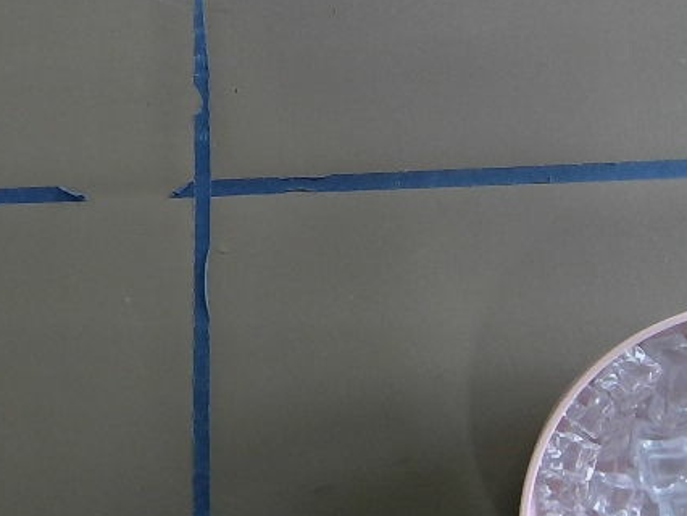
[request] Judge whether point (45, 287) lies more than 700 mm away from the camera.
a) No
b) Yes
[reply] a
[request] Find the depth of point (295, 202).
a) 280 mm
b) 430 mm
c) 1019 mm
d) 662 mm
[reply] b
[request] distance from camera to point (526, 216)?
a) 417 mm
b) 208 mm
c) 103 mm
d) 51 mm
[reply] a
[request] What's the spatial distance between point (295, 202) and point (176, 202)?
a) 72 mm
b) 141 mm
[reply] a
[request] If I'm looking through this camera, how far away is point (260, 216)?
a) 432 mm
b) 56 mm
c) 110 mm
d) 218 mm
[reply] a
